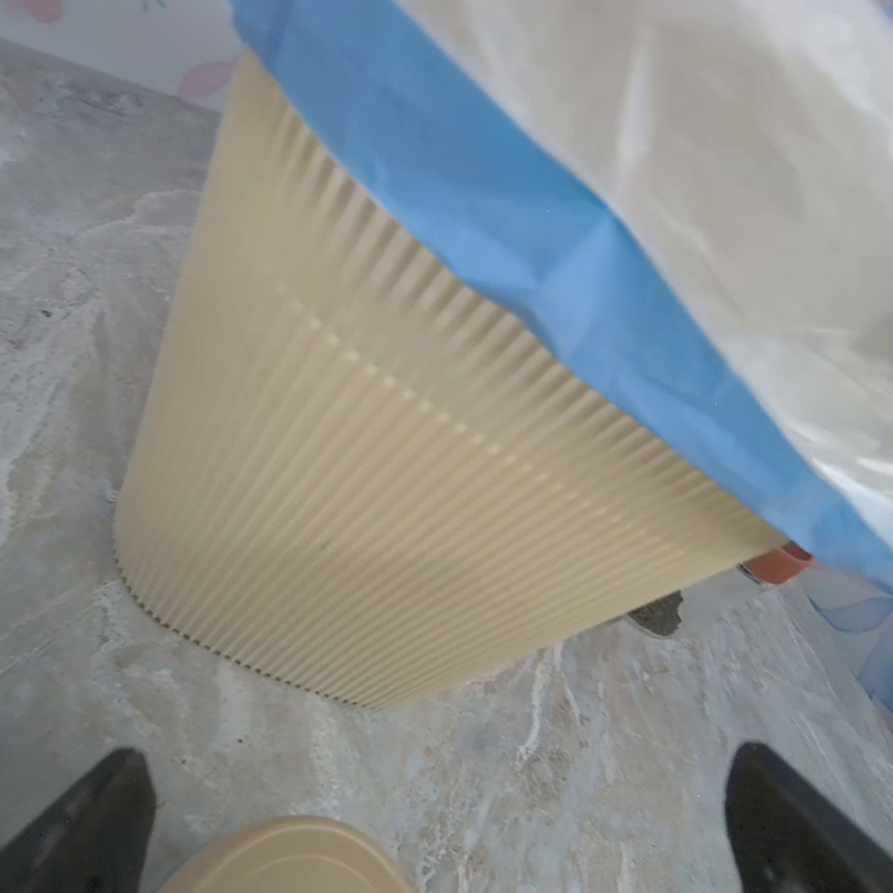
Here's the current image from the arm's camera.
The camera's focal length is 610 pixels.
claw tip to the tall cream ribbed bin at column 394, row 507 distance: 9.2 cm
